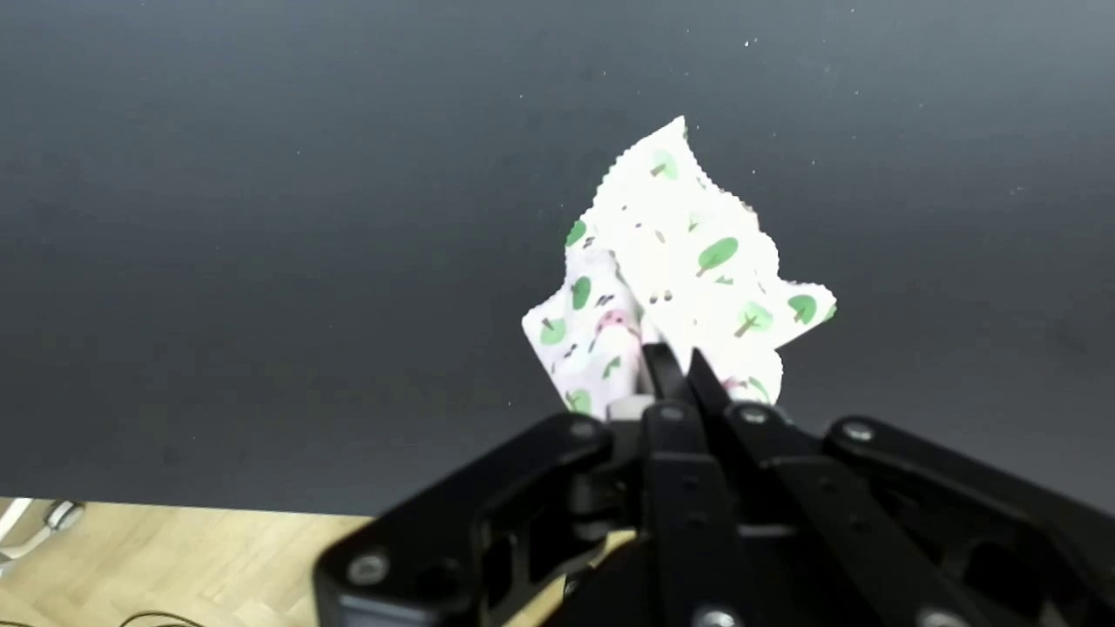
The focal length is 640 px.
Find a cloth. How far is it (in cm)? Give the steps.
Location: (675, 284)
Edges: (561, 394), (759, 227)
Size in pixels = √((759 - 561)² + (394 - 227)²) = 259 px
Physical size ≈ 7.1 cm
Distance from the camera = focal length × physical size / size in pixels = 640 × 7.1 / 259 = 17.5 cm
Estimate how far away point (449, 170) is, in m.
0.505
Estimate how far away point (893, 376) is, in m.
0.557
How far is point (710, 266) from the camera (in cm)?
17.0
